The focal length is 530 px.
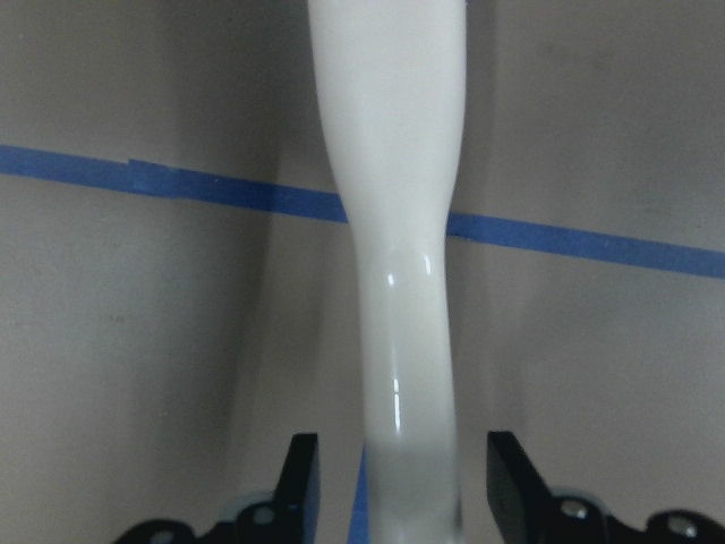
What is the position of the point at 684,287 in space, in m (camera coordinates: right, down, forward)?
(0.123, 0.005, 0.200)

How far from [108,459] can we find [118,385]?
1.26 inches

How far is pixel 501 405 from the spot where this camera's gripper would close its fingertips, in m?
0.063

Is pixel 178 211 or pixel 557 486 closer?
pixel 178 211

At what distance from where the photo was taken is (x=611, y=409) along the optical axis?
0.210 m

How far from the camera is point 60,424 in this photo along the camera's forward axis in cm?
20.3

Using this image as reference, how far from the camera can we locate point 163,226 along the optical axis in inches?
7.43

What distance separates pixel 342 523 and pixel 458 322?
0.319 ft

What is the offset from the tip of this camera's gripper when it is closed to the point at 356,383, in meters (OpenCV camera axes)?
(-0.015, -0.015, 0.044)

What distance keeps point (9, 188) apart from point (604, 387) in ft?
0.765

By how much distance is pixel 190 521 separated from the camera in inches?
8.44

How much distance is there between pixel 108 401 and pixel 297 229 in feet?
0.327

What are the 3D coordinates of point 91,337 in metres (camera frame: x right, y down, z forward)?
(-0.102, 0.024, 0.196)

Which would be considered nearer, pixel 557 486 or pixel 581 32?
pixel 581 32

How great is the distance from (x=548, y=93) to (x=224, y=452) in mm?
181

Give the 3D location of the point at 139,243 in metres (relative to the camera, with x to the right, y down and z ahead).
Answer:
(-0.081, -0.011, 0.190)

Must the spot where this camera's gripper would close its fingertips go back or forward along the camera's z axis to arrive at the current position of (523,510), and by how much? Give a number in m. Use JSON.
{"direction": "back", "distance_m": 0.044}

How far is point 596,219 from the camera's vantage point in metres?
0.194

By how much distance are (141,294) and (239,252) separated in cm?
4.0

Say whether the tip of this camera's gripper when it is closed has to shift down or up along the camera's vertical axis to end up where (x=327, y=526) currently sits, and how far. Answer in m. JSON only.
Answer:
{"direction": "down", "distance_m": 0.047}

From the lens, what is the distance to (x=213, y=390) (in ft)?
0.664

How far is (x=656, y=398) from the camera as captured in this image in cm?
21.0

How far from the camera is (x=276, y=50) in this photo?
0.582 feet

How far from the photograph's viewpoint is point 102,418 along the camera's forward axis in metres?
0.203

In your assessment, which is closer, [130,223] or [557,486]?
[130,223]
